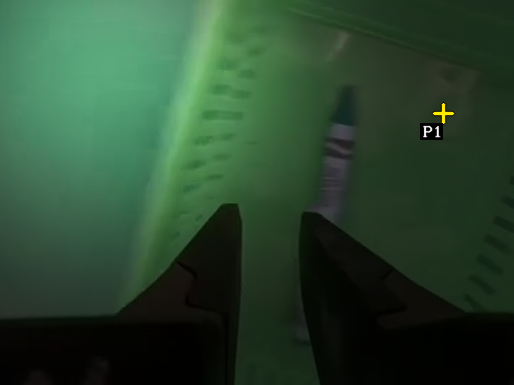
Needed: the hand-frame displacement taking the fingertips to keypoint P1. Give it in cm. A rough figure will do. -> right by 6, up by 2, forward by 5
